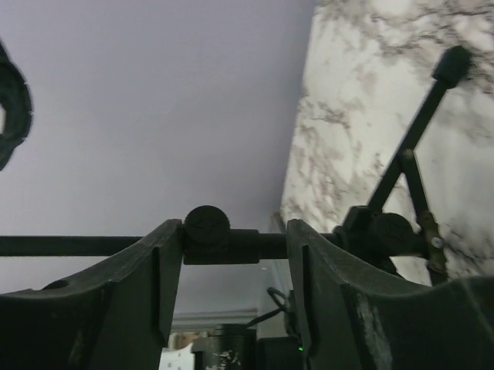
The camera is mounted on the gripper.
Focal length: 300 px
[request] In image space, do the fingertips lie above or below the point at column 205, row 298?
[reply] above
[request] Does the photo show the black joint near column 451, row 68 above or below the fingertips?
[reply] above
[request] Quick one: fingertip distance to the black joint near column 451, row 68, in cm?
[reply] 14.9
